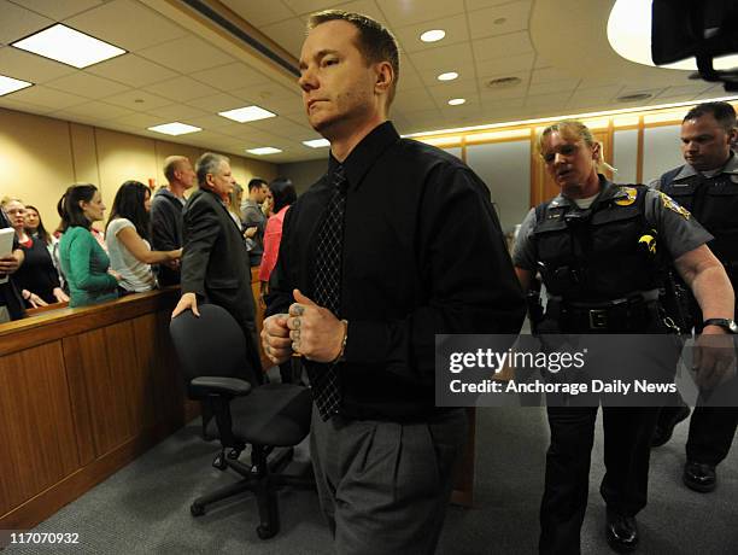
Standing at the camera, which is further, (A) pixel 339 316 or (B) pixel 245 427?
(B) pixel 245 427

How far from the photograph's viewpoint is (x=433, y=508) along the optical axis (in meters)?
0.81

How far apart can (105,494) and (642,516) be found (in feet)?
8.21

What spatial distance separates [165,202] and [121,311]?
96cm

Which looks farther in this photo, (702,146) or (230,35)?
(230,35)

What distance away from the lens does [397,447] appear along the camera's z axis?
0.78 m

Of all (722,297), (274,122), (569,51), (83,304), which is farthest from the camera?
(274,122)

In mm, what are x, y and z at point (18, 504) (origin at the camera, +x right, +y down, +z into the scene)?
(-1519, 985, 1775)

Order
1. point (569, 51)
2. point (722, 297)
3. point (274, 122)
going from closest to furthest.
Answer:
point (722, 297)
point (569, 51)
point (274, 122)

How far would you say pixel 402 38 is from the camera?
3.94 metres

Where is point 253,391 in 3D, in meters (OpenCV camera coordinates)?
(-0.56, 0.55, 1.97)

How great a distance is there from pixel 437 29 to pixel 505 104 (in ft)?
10.9

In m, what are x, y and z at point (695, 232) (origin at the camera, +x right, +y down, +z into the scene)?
(1.02, -0.14, 1.27)

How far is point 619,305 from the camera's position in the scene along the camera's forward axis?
4.47 feet

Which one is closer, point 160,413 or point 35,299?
point 160,413

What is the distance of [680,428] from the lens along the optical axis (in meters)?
2.50

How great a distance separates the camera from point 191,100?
5.38m

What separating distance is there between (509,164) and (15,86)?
26.5ft

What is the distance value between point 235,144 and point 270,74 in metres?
4.08

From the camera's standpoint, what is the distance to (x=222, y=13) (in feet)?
11.1

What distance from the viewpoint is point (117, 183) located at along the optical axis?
7016 millimetres

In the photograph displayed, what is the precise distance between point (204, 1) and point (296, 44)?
1.07 meters

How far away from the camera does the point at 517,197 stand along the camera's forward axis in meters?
8.77
